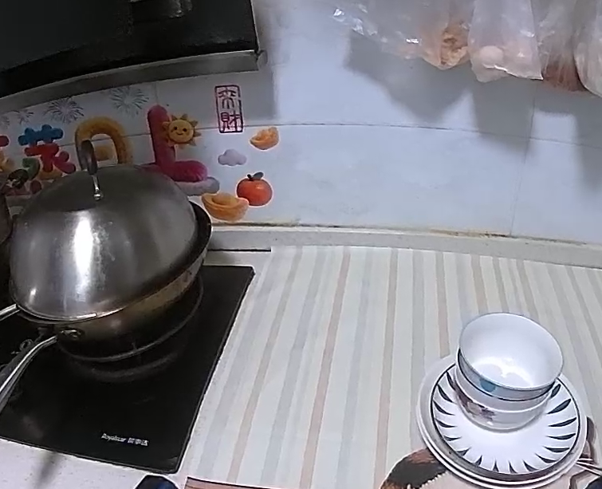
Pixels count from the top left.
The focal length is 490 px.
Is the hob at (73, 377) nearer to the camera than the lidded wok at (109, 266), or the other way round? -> The lidded wok.
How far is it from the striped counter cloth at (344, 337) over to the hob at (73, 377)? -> 403 mm.
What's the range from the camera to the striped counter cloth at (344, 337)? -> 680 mm.
